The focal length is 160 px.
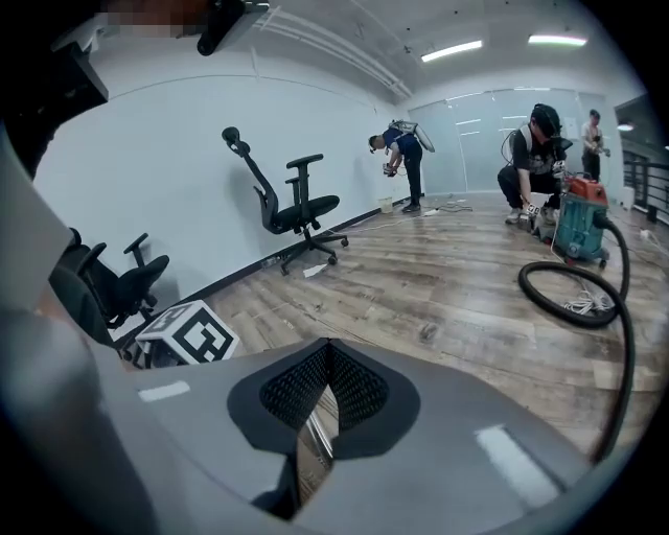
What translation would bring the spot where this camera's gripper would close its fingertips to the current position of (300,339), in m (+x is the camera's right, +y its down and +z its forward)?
(-0.111, 0.227, 0.437)

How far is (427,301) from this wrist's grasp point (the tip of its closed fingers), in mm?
573

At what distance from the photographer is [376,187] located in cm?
262.5

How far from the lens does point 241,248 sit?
52.87 inches

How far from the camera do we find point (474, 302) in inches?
17.57

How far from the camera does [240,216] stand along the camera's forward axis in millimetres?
1302

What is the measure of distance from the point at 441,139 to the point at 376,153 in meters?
2.049

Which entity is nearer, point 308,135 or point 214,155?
point 214,155

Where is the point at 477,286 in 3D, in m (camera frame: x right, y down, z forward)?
(0.582, 0.096, 0.504)

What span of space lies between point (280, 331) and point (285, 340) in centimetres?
6.4

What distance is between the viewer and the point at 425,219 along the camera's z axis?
1.563m

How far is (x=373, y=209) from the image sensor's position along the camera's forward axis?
8.567ft

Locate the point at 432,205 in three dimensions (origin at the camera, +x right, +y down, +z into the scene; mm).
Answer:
(1619, -939, 2247)

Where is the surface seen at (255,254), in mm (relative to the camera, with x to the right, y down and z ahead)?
(-737, -82, 1431)

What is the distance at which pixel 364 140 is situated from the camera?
7.518ft

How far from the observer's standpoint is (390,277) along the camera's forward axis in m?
0.762

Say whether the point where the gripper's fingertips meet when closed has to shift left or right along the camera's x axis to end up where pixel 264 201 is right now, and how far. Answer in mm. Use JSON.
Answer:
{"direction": "left", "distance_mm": 490}

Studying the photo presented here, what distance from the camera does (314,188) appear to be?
1.788m

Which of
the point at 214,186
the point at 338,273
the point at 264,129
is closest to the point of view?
the point at 338,273

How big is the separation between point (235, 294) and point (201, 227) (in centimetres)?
64.9

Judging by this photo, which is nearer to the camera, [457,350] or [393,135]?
[457,350]

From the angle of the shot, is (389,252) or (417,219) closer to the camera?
(389,252)

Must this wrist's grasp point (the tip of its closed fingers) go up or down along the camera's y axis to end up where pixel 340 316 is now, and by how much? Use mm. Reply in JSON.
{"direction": "down", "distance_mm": 157}

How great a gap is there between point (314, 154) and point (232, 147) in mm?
1032

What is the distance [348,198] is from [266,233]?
130.1cm

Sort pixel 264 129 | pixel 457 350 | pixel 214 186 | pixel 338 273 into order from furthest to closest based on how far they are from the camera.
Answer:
1. pixel 264 129
2. pixel 214 186
3. pixel 338 273
4. pixel 457 350

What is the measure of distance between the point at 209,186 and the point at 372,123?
3.024 m
